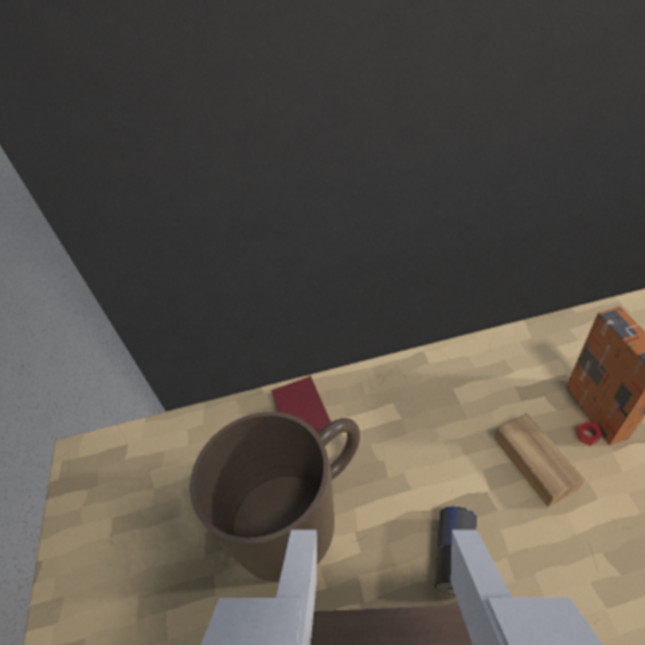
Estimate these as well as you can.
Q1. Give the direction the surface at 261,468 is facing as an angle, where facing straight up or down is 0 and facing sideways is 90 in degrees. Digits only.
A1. 86

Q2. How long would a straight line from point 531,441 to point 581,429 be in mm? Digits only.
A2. 48

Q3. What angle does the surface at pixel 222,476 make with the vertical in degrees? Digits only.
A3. 3

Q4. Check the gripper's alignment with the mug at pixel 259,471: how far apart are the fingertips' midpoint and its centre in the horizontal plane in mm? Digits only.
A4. 120

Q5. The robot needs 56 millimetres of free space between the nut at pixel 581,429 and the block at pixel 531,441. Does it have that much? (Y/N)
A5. N

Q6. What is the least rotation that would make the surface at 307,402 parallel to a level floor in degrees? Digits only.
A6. 0

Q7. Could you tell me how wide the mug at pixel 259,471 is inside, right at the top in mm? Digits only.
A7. 79

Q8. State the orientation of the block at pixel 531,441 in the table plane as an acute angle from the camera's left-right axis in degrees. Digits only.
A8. 66

